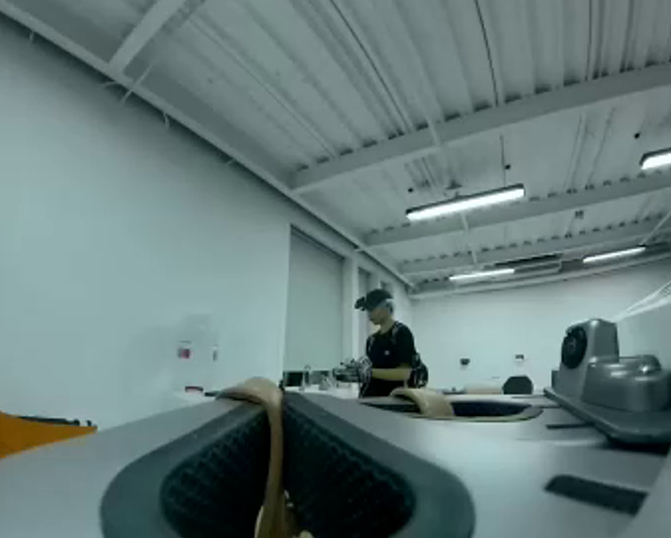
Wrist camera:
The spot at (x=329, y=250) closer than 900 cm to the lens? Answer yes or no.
Yes
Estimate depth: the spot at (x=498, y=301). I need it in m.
5.050 m
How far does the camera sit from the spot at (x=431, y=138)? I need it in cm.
231.8 cm
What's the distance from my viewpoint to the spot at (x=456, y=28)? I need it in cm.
153.8 cm
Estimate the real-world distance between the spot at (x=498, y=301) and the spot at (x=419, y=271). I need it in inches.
59.7 in
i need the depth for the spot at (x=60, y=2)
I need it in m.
0.921 m
